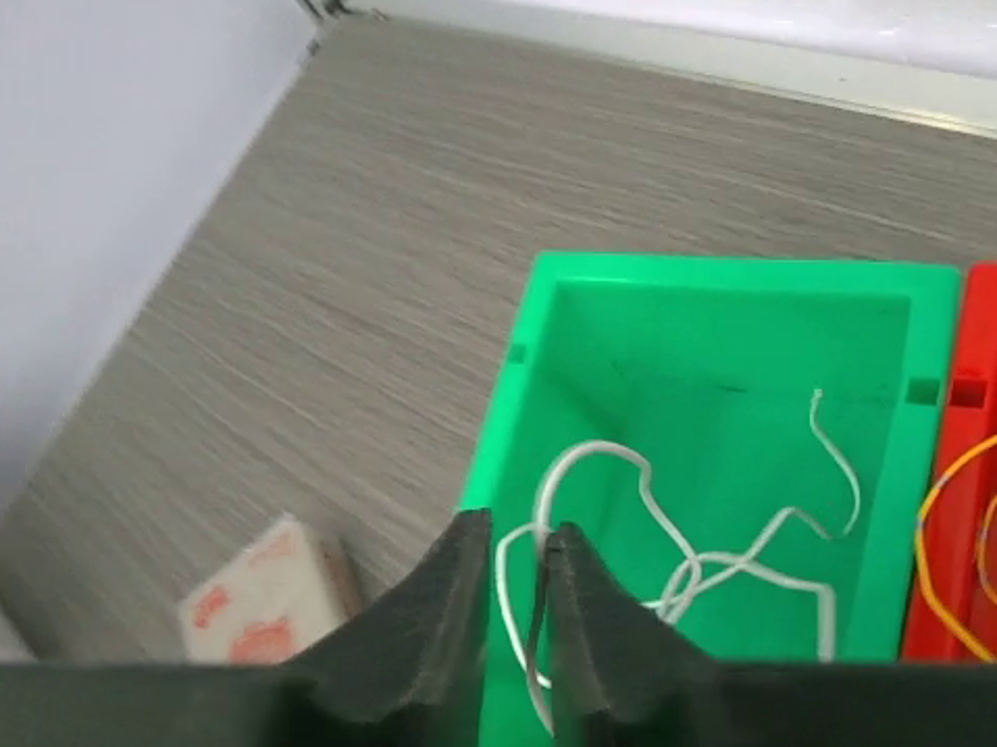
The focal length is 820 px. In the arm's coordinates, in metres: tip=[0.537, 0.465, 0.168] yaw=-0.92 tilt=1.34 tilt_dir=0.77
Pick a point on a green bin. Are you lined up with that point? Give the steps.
Green bin: pixel (689, 361)
Going straight down, the gripper lands at: (706, 661)
Gap right in the picture ≈ 0.010 m, ignoring height (the point only appears left of the landing spot because of the viewpoint)
Gap up in the picture ≈ 0.093 m
Picture right, in the arm's axes = (cos(yaw), sin(yaw)) = (cos(-0.92), sin(-0.92)) = (0.606, -0.796)
Picture up, in the arm's axes = (-sin(yaw), cos(yaw)) = (0.796, 0.606)
Move = gap right · picture right + gap up · picture up = 0.010 · (0.606, -0.796) + 0.093 · (0.796, 0.606) = (0.080, 0.048) m
Target = tip + move = (0.537, 0.465) + (0.080, 0.048) = (0.617, 0.513) m
Distance to move = √(0.080² + 0.048²) = 0.093 m
Lined up (within 0.02 m)? 0.093 ≥ 0.02, so no
